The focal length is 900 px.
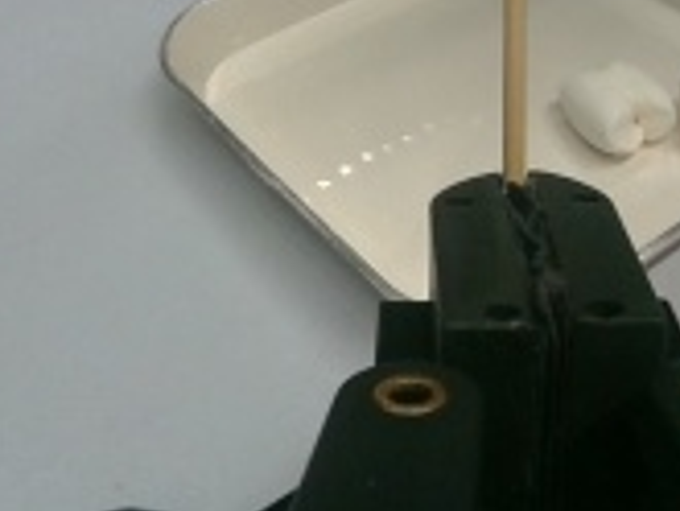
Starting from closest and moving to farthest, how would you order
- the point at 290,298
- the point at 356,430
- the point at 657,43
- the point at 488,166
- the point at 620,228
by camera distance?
the point at 356,430 < the point at 620,228 < the point at 290,298 < the point at 488,166 < the point at 657,43

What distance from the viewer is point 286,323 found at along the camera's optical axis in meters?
0.21

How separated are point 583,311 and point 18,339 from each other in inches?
6.54

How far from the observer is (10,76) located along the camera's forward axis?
0.28 m

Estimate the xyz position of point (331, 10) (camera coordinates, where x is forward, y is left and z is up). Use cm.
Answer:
(28.4, 0.2, 7.8)

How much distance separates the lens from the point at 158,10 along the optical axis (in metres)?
0.30

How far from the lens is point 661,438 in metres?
0.07

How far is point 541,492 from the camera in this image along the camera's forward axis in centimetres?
8.0

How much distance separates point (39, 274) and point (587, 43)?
0.17 metres

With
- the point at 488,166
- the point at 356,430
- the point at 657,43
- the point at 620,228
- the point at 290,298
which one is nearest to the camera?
the point at 356,430

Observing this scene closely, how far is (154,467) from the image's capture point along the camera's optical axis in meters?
0.19

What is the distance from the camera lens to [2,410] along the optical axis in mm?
201

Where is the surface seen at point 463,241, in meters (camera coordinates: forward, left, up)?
(0.092, -0.013, 0.002)

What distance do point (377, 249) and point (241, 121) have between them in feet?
0.21

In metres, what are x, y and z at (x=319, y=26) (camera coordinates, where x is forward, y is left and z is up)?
(0.280, 0.006, 0.072)

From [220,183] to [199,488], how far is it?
0.09 m

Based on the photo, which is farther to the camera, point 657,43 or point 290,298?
point 657,43

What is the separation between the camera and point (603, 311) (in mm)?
78

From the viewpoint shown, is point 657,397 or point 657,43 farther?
point 657,43

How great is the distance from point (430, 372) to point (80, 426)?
138mm

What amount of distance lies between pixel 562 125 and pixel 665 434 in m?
0.18

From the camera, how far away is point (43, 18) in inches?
11.94

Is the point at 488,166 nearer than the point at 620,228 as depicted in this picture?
No
